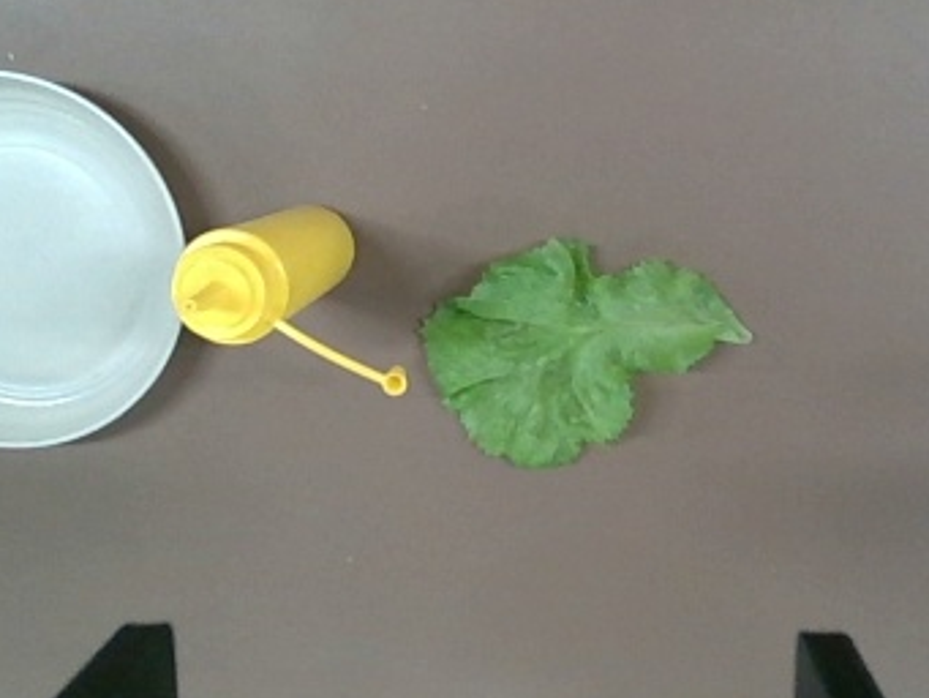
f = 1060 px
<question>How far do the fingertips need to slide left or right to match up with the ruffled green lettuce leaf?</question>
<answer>Best guess: 1.4 cm right.</answer>
